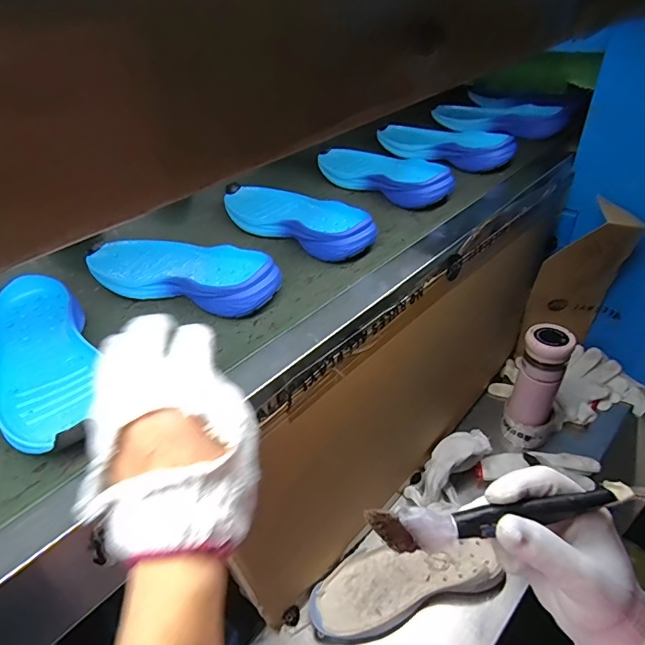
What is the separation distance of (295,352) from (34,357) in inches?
9.67

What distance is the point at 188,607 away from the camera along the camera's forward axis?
0.224 m

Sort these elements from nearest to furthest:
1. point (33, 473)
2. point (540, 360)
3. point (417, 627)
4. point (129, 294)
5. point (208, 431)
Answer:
point (208, 431), point (33, 473), point (129, 294), point (417, 627), point (540, 360)

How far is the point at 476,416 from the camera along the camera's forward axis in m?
0.836

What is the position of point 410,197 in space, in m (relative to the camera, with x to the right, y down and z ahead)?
(0.123, -0.174, 0.605)

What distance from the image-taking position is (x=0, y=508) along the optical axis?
1.025 feet

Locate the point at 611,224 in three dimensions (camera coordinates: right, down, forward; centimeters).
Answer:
(42.8, -14.5, 64.4)

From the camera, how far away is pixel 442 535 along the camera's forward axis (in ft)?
0.884

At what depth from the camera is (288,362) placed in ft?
1.301

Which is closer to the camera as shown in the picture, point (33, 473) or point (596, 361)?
point (33, 473)

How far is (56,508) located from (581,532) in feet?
1.145

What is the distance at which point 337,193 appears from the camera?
2.240 ft

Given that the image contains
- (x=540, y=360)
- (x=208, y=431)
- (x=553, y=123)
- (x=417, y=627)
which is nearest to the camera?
(x=208, y=431)

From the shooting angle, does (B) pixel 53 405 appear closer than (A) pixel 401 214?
Yes

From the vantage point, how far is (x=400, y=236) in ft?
1.821

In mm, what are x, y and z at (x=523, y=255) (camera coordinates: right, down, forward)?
(368, -123, 797)

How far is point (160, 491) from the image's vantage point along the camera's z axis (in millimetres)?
246

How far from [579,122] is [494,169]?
246 millimetres

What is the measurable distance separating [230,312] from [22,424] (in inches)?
7.87

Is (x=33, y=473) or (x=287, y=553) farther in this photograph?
(x=287, y=553)

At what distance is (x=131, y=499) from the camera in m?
0.251

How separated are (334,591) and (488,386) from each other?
48.0cm

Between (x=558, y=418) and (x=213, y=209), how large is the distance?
69.1cm
